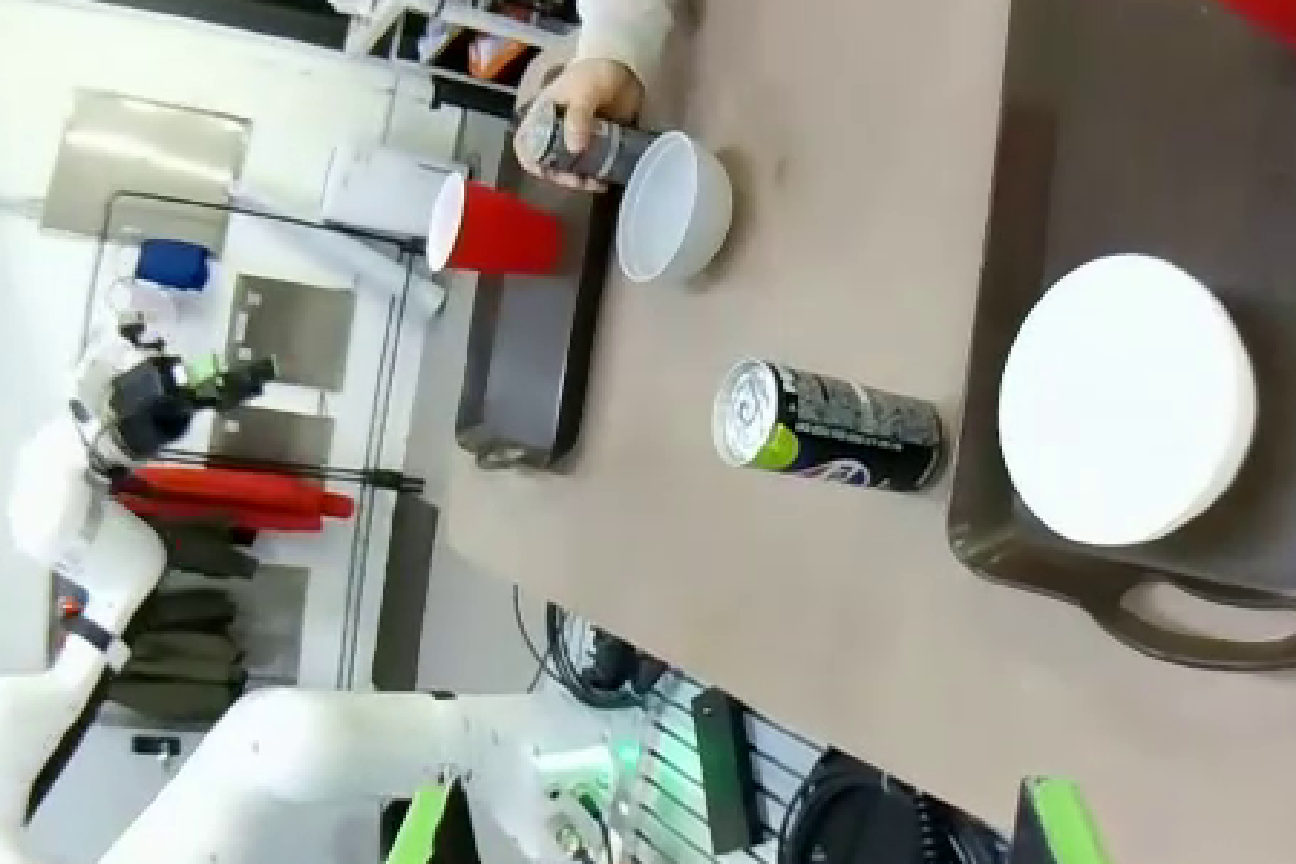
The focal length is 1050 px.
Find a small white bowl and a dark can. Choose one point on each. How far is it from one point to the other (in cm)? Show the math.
Small white bowl: pixel (675, 205), depth ≈ 74.5 cm
Dark can: pixel (799, 421), depth ≈ 48.2 cm
Gap across the image ≈ 19.5 cm
Depth gap = 74.5 − 48.2 = 26.3 cm
Straight-line distance = √(gap across the image² + depth gap²) = √(19.5² + 26.3²) = 32.7 cm
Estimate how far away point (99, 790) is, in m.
4.00
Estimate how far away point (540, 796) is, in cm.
105.3
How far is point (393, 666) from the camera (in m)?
4.44
